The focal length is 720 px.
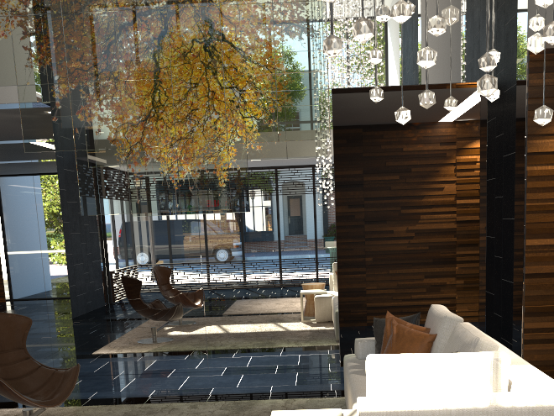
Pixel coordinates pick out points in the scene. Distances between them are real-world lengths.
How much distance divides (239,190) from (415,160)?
367 centimetres

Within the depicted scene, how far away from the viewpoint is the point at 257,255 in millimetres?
7543

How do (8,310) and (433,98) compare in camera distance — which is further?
(8,310)

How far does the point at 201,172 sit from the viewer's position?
666 cm

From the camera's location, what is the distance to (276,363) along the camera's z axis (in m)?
7.51

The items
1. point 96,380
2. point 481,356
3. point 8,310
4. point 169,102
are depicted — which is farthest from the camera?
point 8,310

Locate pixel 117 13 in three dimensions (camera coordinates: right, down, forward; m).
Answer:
(-1.35, -1.61, 6.72)

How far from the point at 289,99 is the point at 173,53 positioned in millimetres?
1068

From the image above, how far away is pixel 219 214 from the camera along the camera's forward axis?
24.9 feet

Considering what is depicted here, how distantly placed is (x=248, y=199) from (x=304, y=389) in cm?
209

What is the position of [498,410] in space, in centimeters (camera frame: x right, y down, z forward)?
(100, 90, 315)

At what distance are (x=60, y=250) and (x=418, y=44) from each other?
1165 centimetres

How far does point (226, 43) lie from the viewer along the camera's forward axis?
21.9ft

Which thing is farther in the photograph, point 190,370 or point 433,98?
point 190,370

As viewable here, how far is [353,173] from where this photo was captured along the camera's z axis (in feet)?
34.2

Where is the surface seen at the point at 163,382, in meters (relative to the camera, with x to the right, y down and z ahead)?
(-1.15, 1.73, 7.10)

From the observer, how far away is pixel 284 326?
7.52 meters

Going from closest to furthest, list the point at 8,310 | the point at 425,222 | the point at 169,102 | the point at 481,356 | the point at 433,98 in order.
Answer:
the point at 433,98
the point at 481,356
the point at 169,102
the point at 425,222
the point at 8,310

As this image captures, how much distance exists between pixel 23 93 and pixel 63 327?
5.88 m

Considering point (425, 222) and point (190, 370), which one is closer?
point (190, 370)

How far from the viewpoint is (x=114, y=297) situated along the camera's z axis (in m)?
7.62

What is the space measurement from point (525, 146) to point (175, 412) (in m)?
3.62

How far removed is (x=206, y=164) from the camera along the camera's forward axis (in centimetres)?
666
